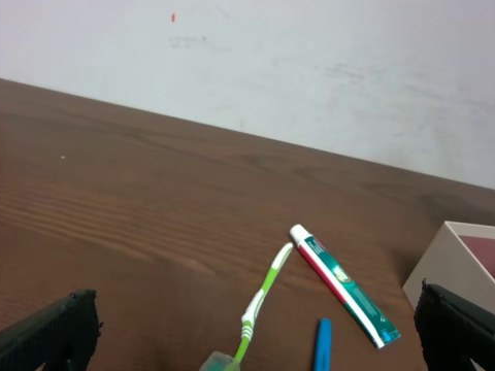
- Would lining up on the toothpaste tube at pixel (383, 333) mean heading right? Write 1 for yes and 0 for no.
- 1
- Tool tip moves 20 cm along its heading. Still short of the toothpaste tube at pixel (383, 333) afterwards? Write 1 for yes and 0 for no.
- 0
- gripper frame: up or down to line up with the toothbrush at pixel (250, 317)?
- down
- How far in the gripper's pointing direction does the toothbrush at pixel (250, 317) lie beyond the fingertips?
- 13.0 cm
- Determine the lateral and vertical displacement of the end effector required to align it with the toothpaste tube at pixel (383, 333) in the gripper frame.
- right by 11.5 cm and down by 17.0 cm
